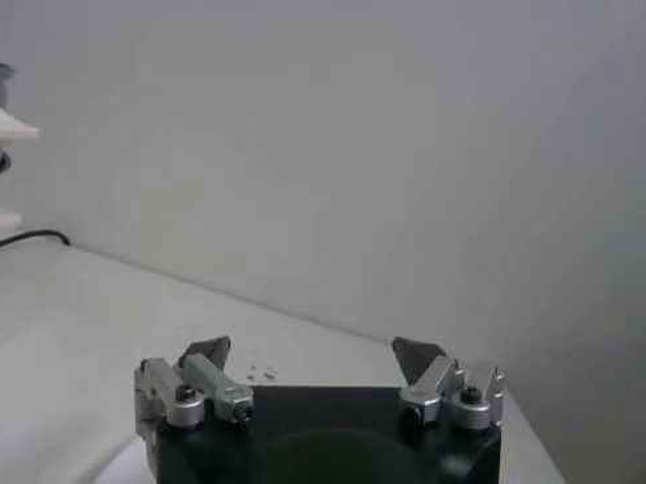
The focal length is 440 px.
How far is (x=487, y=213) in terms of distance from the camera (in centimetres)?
51.7

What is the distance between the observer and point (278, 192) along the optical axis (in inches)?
21.12

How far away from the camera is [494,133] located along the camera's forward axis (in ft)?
1.627

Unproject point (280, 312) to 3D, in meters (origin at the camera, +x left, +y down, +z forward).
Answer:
(0.056, 0.093, 0.572)

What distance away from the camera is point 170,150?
1.765 feet

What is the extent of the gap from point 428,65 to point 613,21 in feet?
0.598

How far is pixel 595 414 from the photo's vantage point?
0.559 m

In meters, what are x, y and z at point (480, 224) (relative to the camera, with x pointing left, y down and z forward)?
(-0.182, -0.020, 0.520)

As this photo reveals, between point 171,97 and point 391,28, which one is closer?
point 391,28

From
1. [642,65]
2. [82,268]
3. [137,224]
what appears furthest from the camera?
[137,224]

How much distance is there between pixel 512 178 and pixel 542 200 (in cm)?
4.2

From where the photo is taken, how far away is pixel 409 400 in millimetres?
153

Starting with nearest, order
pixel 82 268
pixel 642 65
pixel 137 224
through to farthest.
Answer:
pixel 642 65 → pixel 82 268 → pixel 137 224

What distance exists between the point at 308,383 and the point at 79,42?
19.45 inches

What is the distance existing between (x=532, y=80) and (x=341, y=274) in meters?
0.300

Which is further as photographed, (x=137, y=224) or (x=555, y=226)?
(x=137, y=224)

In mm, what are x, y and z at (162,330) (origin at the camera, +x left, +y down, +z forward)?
(168, 93, 443)

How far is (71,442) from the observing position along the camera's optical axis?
0.905ft

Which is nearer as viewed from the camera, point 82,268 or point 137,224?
point 82,268

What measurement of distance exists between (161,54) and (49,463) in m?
0.450

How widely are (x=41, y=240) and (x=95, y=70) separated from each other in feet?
0.781

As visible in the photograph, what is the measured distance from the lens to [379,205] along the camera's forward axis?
52.7 cm

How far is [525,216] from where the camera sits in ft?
1.681
